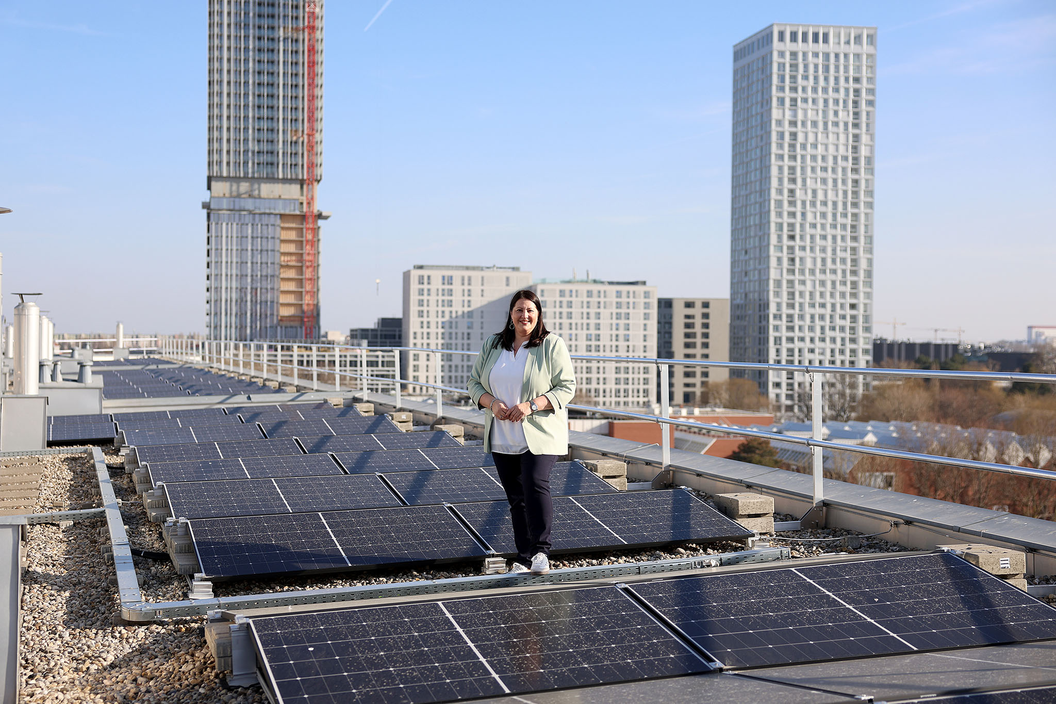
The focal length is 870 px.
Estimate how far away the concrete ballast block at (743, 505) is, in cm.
528.9
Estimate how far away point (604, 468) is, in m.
6.531
